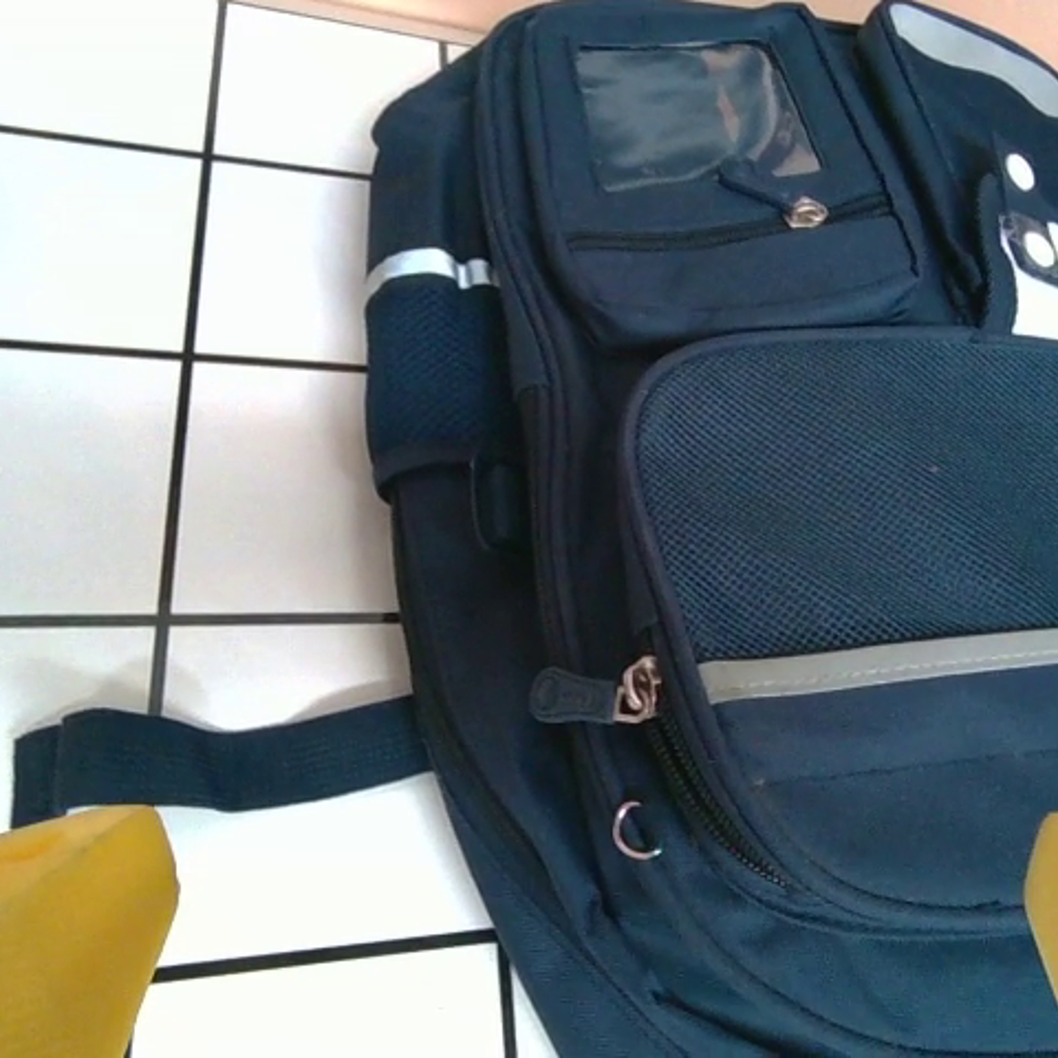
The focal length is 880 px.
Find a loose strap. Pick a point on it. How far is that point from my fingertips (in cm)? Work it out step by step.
Where the fingertips would meet: pixel (604, 851), depth ≈ 9.4 cm
Loose strap: pixel (221, 761), depth ≈ 25.0 cm
Forward = object depth − fingertip depth = 25.0 − 9.4 = 15.6 cm
Right of the fingertips ≈ -10.8 cm
Down from the fingertips ≈ 3.1 cm
Straight-line distance = √(forward² + right² + down²) = √(15.6² + (-10.8)² + 3.1²) = 19.2 cm
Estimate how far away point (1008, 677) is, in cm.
21.3
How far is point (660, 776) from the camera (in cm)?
21.0
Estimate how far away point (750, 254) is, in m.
0.281
